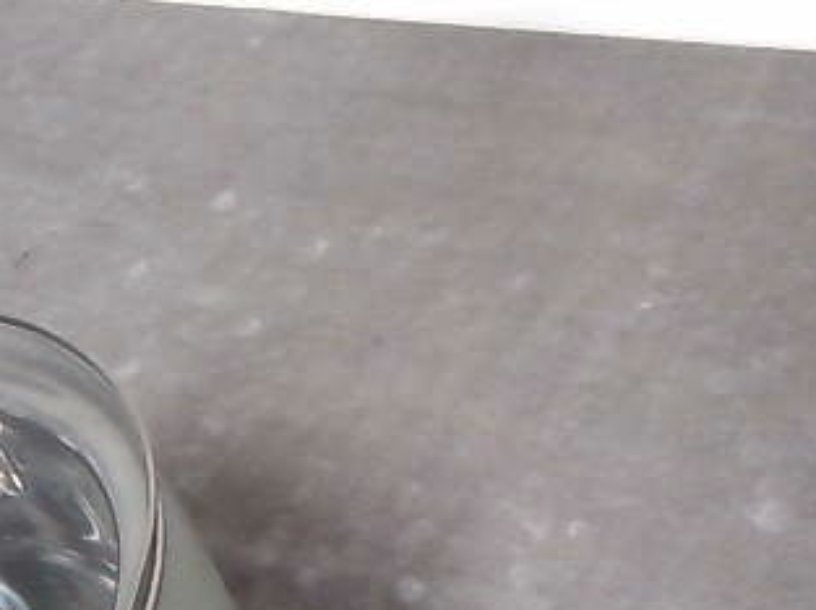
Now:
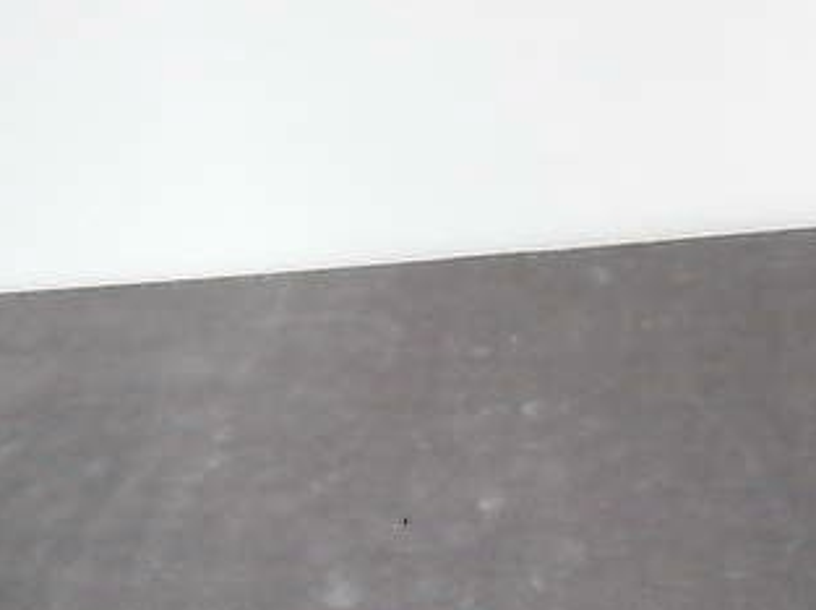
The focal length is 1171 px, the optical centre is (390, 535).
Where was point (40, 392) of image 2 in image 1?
[469, 169]
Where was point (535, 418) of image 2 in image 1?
out of view
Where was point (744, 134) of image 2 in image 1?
out of view
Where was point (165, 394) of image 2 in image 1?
[603, 200]
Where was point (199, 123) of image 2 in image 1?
out of view
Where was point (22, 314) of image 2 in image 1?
[458, 57]
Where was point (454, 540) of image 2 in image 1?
out of view
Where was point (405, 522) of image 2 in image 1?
out of view
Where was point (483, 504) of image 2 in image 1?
out of view
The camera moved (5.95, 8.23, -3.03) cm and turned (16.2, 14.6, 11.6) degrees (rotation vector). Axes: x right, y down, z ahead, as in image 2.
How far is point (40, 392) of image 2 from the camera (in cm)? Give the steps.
Same point in image 1: (469, 169)
Lens distortion: small
With the camera's turn undone = (469, 169) rotated by (-16.2, -14.6, -11.6) degrees = (130, 529)
Shift in y = 529 - 392 = 137 px
Pixels from centre = 529 - 535 = -6 px
Depth = (focal length · move down - pixels from centre · move ahead) / shift = (1171 · 8.23 - (-6) · (-3.03)) / 137 = (9637.33 - 18.18) / 137 = 9619.15 / 137 = 70.2 cm
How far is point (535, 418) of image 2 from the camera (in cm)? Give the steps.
Same point in image 1: out of view, so can't triangulate
Estimated depth ≈ 59.9 cm
